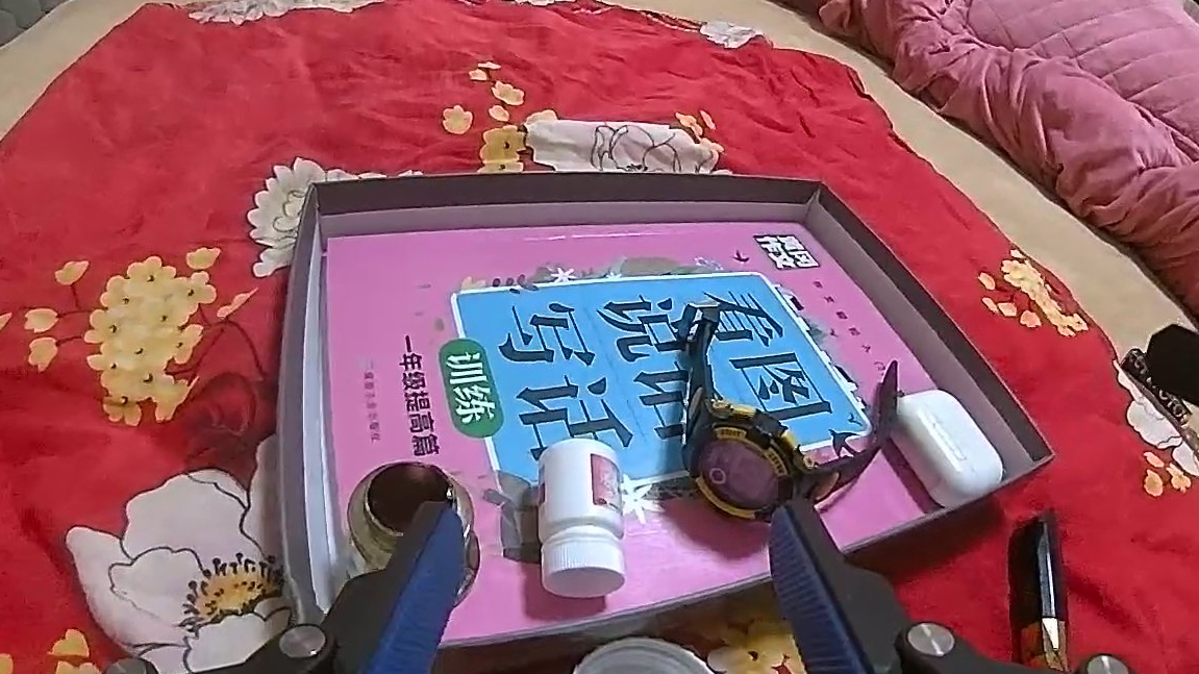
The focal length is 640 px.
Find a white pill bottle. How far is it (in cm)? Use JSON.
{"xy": [578, 477], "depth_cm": 19.6}
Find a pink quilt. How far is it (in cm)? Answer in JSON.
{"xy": [1019, 30], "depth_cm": 74.1}
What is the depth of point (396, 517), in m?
0.163
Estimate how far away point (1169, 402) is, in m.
0.355
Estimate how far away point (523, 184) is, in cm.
31.8
